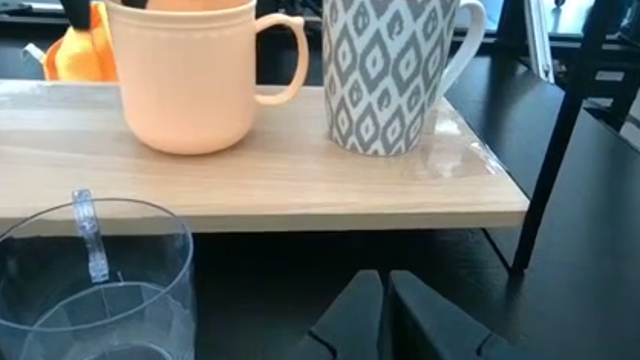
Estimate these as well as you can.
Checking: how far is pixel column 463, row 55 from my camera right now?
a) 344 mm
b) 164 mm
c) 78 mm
a
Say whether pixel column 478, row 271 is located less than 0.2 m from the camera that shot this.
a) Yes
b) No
b
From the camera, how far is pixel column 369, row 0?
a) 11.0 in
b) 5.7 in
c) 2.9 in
a
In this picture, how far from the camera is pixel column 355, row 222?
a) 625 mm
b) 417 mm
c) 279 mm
c
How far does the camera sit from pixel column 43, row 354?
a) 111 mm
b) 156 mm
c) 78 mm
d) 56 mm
b
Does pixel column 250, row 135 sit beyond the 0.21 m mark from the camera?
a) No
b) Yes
b
